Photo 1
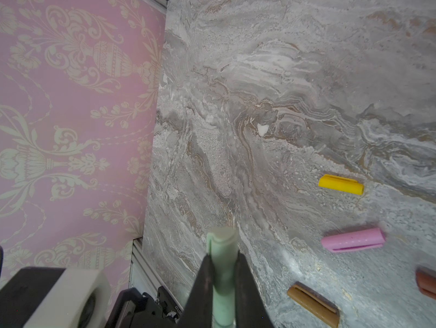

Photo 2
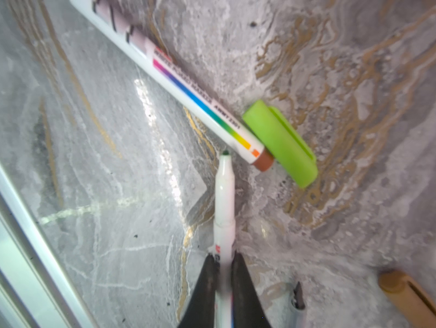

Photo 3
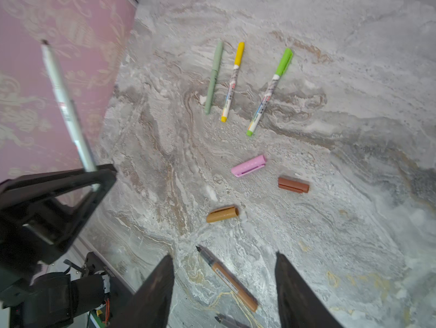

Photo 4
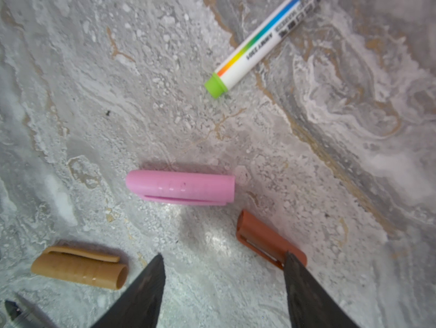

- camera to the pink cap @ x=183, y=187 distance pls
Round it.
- 10 cm
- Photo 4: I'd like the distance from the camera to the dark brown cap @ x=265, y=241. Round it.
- 10 cm
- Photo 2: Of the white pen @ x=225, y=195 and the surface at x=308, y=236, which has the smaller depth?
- the white pen @ x=225, y=195
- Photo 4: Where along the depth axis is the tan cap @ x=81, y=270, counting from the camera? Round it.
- 12 cm
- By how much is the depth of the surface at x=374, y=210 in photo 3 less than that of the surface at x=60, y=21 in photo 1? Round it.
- 22 cm
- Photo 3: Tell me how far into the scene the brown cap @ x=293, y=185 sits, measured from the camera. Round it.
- 25 cm
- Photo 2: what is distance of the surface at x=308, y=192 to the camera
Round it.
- 10 cm
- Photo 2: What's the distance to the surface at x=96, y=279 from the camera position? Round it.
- 12 cm
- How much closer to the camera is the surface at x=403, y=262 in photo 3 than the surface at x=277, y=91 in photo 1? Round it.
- 8 cm
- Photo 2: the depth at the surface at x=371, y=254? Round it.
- 10 cm
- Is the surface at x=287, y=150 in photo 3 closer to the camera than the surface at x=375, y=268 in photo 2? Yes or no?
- no
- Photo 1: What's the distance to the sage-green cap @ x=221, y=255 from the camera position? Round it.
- 9 cm
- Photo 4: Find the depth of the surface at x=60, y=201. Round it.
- 12 cm
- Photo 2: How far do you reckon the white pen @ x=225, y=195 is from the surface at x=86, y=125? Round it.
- 8 cm
